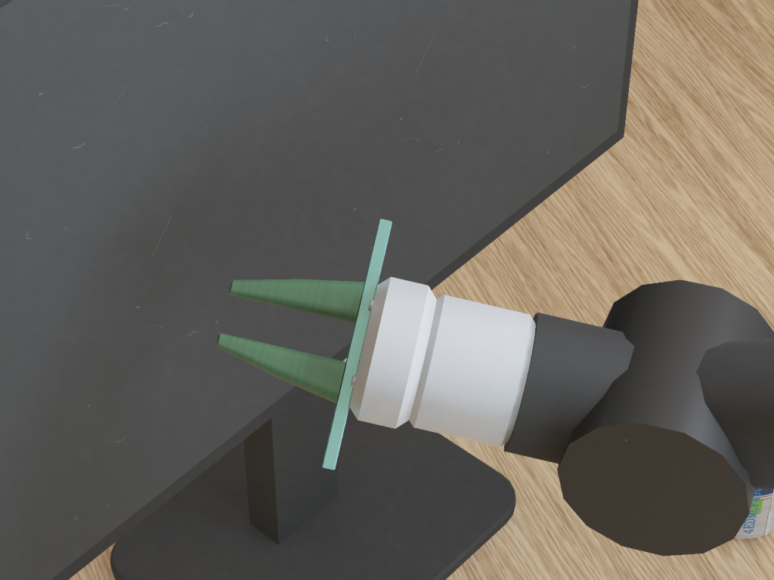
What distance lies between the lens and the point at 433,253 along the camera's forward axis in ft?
3.855

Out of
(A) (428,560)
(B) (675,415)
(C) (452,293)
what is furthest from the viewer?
(C) (452,293)

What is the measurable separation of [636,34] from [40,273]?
82.8 cm

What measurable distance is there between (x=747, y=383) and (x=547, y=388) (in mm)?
86

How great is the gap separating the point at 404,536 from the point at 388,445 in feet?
0.248

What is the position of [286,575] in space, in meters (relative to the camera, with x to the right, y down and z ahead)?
(-0.061, 0.174, 1.204)

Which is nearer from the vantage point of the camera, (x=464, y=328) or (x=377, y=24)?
(x=464, y=328)

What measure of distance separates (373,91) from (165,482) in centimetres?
23.8

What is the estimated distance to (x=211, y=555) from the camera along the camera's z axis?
1.215 metres

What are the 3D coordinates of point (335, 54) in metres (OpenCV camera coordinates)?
(-0.026, -0.119, 0.997)

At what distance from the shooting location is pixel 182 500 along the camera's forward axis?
1247mm

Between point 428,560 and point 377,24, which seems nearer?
point 377,24

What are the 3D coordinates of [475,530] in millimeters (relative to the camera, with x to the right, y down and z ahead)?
(55, 150, 1229)

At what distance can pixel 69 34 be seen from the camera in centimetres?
83.8

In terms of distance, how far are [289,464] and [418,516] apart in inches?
4.02

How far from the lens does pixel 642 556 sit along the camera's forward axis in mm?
1227

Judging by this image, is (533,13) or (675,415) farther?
(533,13)

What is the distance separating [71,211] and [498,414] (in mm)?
214

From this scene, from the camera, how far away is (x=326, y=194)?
105.3 centimetres

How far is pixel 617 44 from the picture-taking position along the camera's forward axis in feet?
4.037

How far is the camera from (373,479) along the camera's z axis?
1.259 m

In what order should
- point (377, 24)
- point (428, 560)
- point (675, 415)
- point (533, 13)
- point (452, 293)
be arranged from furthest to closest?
point (452, 293) → point (428, 560) → point (533, 13) → point (377, 24) → point (675, 415)

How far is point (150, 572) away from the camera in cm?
120.6
